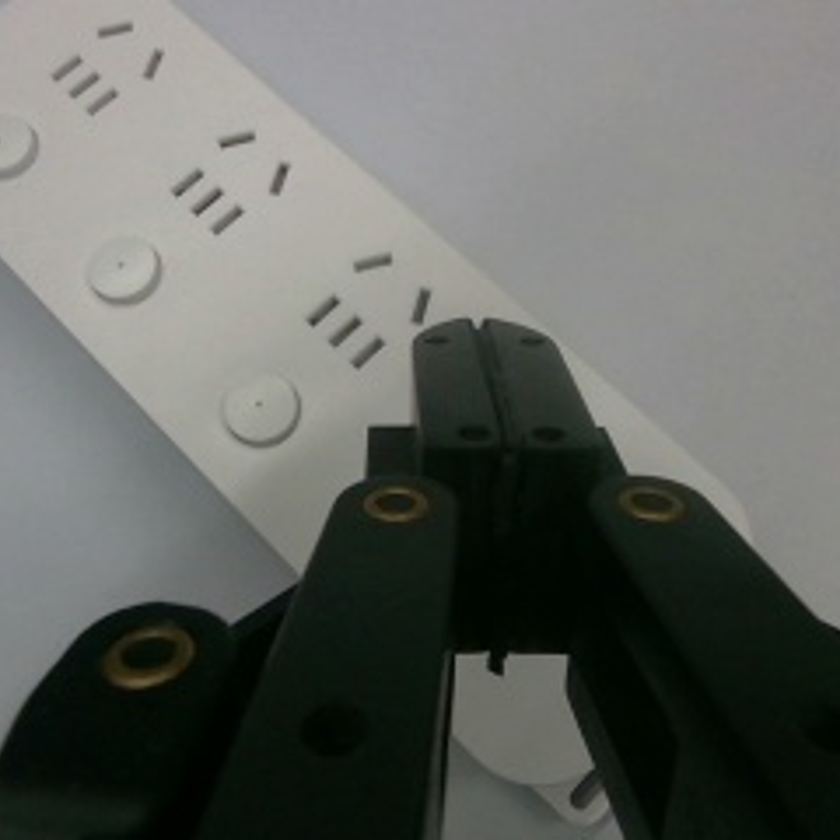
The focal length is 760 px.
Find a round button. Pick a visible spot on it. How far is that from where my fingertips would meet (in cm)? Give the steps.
Where the fingertips would meet: at (491, 433), depth ≈ 11.2 cm
Round button: at (260, 404), depth ≈ 14.7 cm
Ahead = object depth - fingertip depth = 14.7 - 11.2 = 3.5 cm
Right of the fingertips ≈ -4.1 cm
Down from the fingertips ≈ -0.5 cm
Distance = √(ahead² + right² + down²) = √(3.5² + (-4.1)² + (-0.5)²) = 5.4 cm
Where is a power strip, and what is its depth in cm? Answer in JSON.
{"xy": [246, 278], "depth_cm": 15.6}
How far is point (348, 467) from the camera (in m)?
0.145
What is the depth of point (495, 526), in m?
0.087
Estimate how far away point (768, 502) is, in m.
0.171
